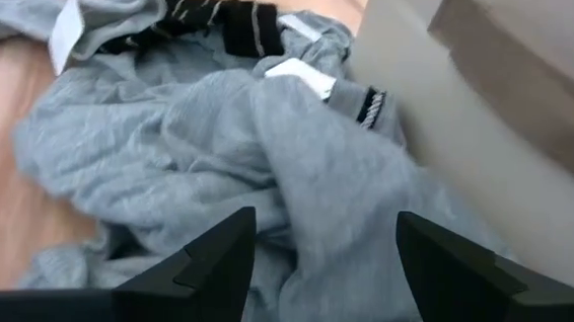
(1) Can you estimate how far the spot at (141, 31) is from the spot at (178, 2) in centimetres?
Solution: 3.6 centimetres
(2) Distance of the spot at (157, 222) relative to the spot at (553, 102) in centimetres?
Solution: Around 15.4 centimetres.
(3) what is the distance from camera to the spot at (141, 31) minus the distance to the spot at (553, 102)
Use centimetres.
Solution: 12.4 centimetres, approximately.
(4) Which is the far one, the spot at (178, 2) or the spot at (157, 222)?
Solution: I think the spot at (178, 2).
(5) Is the spot at (126, 110) at less than 8 centimetres from the camera?
Solution: Nope.
